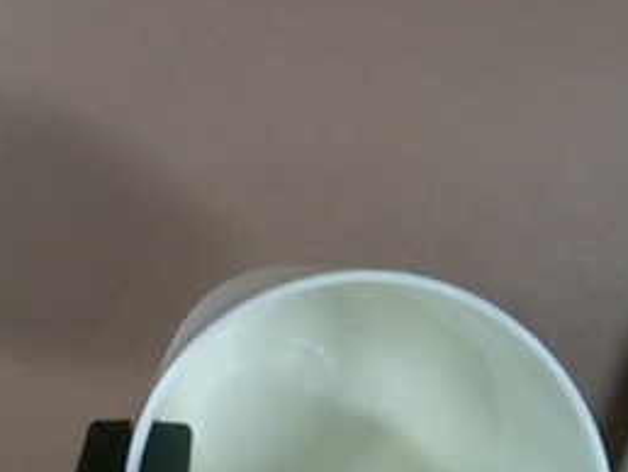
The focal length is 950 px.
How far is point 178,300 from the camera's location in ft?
0.966

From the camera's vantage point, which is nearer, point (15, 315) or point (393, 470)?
point (393, 470)

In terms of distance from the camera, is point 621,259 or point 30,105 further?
point 621,259

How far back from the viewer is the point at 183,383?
22.1 cm

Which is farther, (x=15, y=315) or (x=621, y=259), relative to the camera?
(x=621, y=259)

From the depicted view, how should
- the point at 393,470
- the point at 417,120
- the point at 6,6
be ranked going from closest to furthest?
the point at 393,470 → the point at 6,6 → the point at 417,120

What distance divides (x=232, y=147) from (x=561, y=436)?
0.493 feet

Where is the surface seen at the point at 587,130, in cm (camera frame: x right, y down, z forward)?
(8.4, -3.3, 30.2)

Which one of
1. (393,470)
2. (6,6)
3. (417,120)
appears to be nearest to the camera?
(393,470)

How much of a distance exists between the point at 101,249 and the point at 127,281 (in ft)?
0.042

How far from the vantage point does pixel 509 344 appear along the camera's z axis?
0.555 feet

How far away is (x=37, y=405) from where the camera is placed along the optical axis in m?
0.294

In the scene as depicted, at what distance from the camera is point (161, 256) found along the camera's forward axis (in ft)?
0.958

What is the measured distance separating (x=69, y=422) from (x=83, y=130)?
0.092 m

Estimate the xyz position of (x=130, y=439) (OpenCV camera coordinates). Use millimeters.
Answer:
(-30, 33, 153)

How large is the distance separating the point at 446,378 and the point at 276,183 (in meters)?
0.109

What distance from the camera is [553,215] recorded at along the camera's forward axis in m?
0.305

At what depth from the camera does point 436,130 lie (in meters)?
0.297

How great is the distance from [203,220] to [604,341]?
5.20 inches

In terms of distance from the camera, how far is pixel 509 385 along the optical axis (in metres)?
0.180

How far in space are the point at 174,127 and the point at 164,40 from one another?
0.027 metres

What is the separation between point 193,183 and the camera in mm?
290

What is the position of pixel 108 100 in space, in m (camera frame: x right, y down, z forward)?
(-0.063, -0.041, 0.283)
